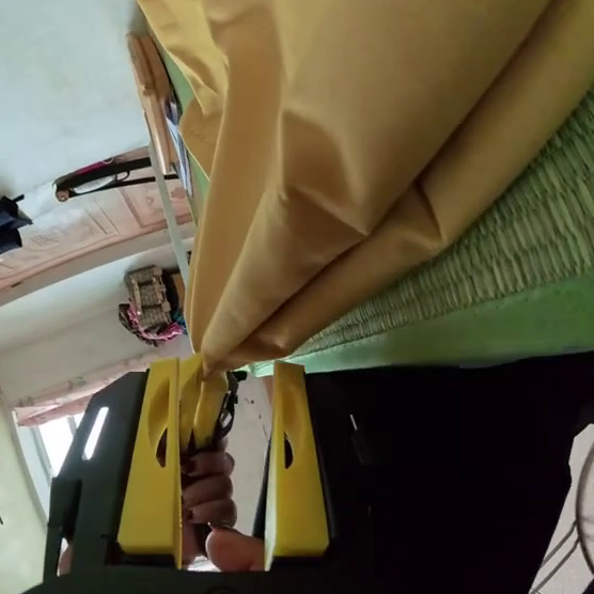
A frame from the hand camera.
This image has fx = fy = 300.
Seen from the camera, the spot at x=9, y=483 lies at a depth of 1.91 m.
Of the spot at x=78, y=330 and the spot at x=124, y=151, the one in front from the camera's view is the spot at x=124, y=151.
The spot at x=21, y=313 is at a depth of 2.08 m.
Along the camera's viewing axis, the spot at x=34, y=574 is 1.52 m out.
The spot at x=119, y=366 sits 2.89 m from the camera.
From where the picture was taken, the spot at x=106, y=375 is about 2.82 m away.
A straight line from the spot at x=124, y=151 to the spot at x=106, y=375 would be 2.63 m long.
